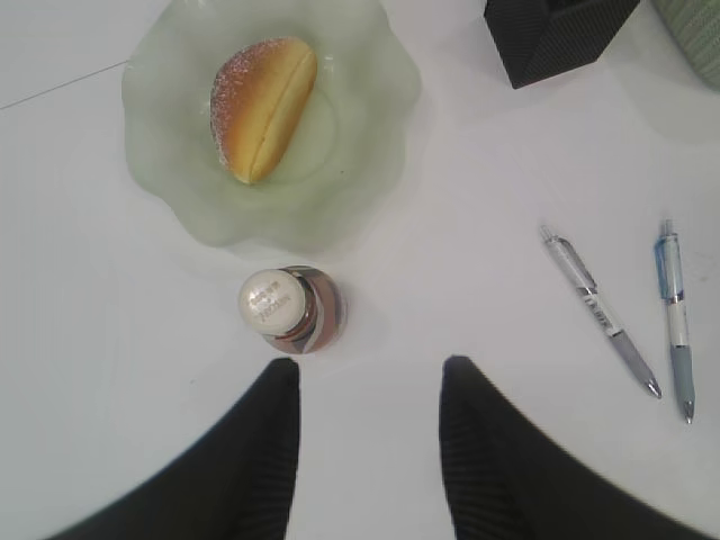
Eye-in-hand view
**The coffee at 276,302 sits on which side of the fingers, left or right?**
left

**Compute the depth of the coffee at 276,302 in camera coordinates. I need it in cm. Number only.**
26.7

